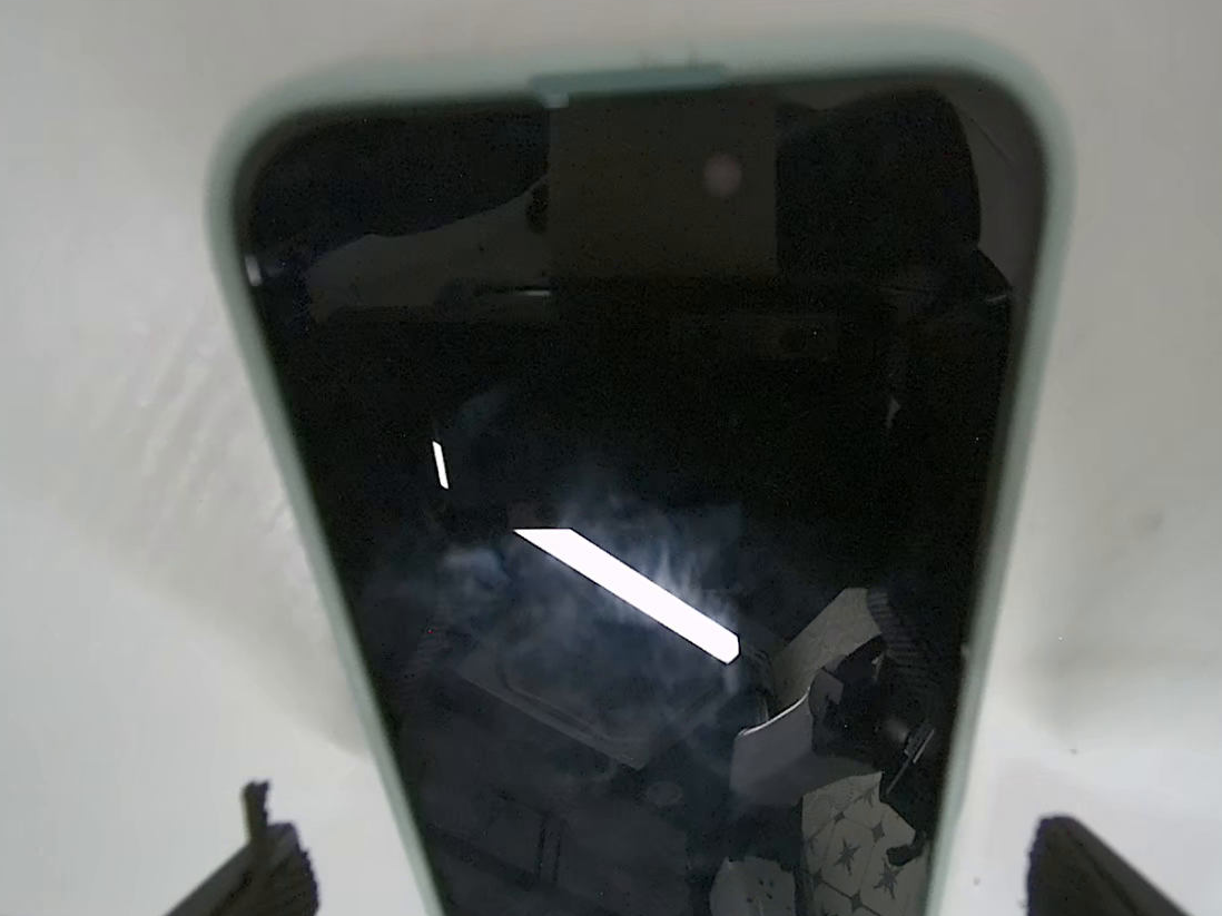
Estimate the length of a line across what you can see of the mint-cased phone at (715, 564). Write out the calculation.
Real size ≈ 8.0 cm
Edges: (323, 583), (1005, 550)
Size in pixels = √((1005 − 323)² + (583 − 550)²) = 683 px
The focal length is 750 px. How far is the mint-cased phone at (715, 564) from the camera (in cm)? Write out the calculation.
Distance from the camera = focal length × real size / size in pixels = 750 × 8.0 / 683 = 8.8 cm
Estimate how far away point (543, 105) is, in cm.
6.5
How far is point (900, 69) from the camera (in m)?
0.064
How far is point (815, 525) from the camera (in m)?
0.086
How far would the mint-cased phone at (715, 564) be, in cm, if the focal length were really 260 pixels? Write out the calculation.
Distance from the camera = focal length × real size / size in pixels = 260 × 8.0 / 683 = 3.0 cm
